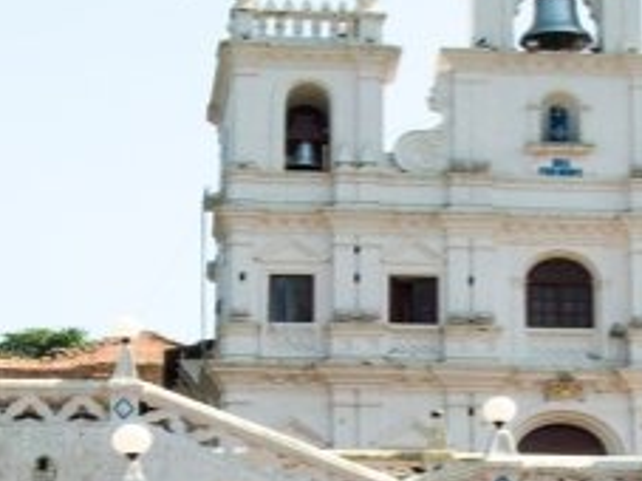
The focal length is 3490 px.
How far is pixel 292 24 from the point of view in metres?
49.4

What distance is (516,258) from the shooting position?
4840 cm

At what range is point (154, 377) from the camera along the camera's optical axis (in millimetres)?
53649

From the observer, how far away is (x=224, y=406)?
4666cm

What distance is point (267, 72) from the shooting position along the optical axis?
49070 millimetres

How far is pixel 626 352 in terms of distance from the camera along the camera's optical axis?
156 feet

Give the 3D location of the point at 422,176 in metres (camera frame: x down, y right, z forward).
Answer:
(-0.89, 1.43, 48.77)

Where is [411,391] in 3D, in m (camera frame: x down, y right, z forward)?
(2.04, 1.23, 47.13)

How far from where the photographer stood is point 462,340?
47.4 m

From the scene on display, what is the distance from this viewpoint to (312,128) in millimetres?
49773

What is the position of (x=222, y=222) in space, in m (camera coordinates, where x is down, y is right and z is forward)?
(-0.25, -1.35, 48.00)

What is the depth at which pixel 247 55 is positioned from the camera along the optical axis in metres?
48.8
